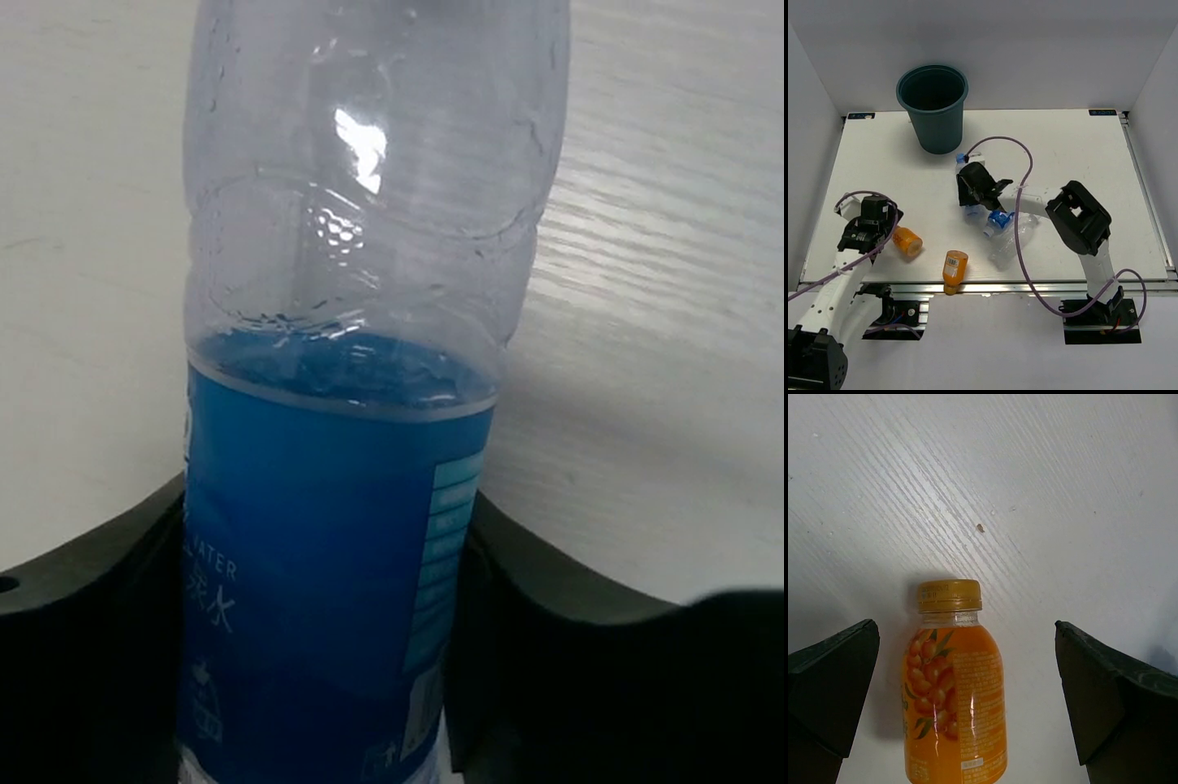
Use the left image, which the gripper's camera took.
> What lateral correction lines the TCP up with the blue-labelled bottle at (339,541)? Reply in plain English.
About 5 millimeters to the right, I think.
